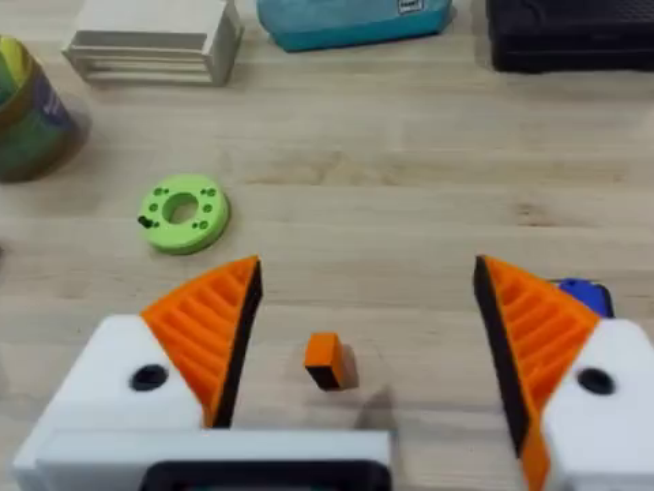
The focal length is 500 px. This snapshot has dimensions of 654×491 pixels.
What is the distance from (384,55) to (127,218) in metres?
0.359

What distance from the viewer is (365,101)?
0.583 m

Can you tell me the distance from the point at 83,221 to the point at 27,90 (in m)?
0.141

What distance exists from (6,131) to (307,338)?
0.369m

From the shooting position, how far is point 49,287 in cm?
52.2

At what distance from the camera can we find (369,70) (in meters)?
0.606

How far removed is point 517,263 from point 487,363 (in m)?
0.102

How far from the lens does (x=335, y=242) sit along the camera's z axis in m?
0.505

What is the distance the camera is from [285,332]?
46.9 centimetres

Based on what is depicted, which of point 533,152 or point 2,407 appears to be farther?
point 533,152

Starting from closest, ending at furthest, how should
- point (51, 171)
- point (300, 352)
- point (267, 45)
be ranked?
point (300, 352) < point (51, 171) < point (267, 45)

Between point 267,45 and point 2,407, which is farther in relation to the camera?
point 267,45

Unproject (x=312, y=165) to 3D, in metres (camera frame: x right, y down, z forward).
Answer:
(-0.015, -0.088, 0.550)

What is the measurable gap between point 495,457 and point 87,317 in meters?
0.396

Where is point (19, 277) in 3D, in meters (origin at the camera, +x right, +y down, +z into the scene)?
(-0.313, 0.033, 0.531)

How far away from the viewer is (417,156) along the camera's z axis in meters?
0.539

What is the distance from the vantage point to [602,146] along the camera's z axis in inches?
20.30

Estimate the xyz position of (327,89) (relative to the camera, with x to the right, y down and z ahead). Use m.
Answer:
(0.001, -0.188, 0.600)

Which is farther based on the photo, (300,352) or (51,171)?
(51,171)

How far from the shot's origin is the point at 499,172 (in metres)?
0.517

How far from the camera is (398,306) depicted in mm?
466

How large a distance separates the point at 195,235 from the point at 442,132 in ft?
0.942

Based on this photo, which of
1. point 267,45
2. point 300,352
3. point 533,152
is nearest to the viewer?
point 300,352
